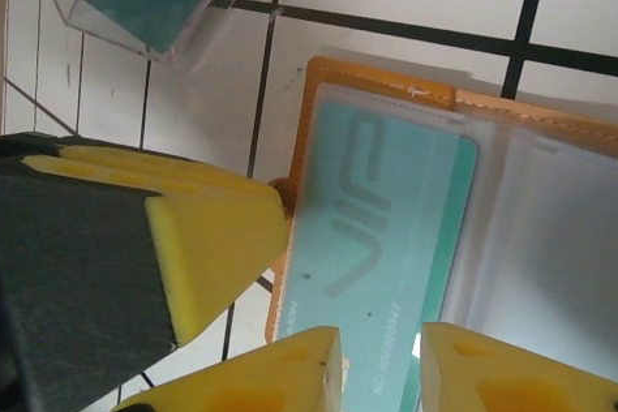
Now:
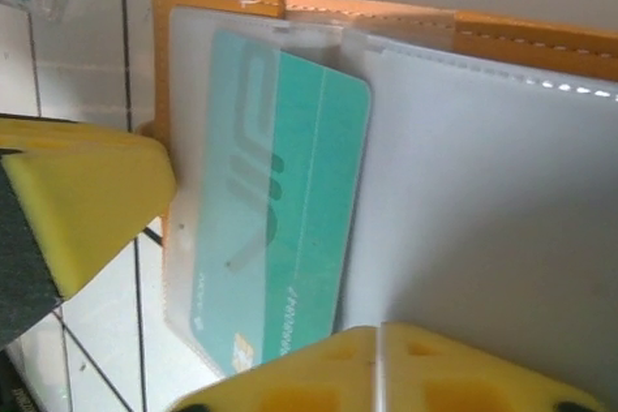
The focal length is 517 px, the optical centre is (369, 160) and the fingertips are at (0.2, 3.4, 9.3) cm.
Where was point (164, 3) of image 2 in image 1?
[318, 79]
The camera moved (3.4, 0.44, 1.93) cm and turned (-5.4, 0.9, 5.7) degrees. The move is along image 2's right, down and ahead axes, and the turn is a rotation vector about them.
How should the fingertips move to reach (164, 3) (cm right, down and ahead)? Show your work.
Same point in image 1: (318, 79)
Lens distortion: small
Without the rotation = (318, 79) rotated by (5.4, -0.9, -5.7) degrees = (298, 34)
Parallax in x = 298 - 164 = 134 px
Pixels from centre = 298 - 369 = -71 px
Depth = (focal length * move right - pixels from centre * move ahead) / parallax = (517 * 3.4 - (-71) * 1.93) / 134 = (1757.8 - (-137.03)) / 134 = 1894.83 / 134 = 14.1 cm
Right of the camera = (x - centre x) * depth / focal length = (164 - 369) * 14.1 / 517 = -5.6 cm
Down from the camera = (y - centre y) * depth / focal length = (3 - 160) * 14.1 / 517 = -4.3 cm
Offset = (right, down, depth) - fingertips = (-5.6, -4.3, 14.1) - (0.2, 3.4, 9.3) = (-5.8, -7.7, 4.8) cm
If I closed now, would that point be between the fingertips? no
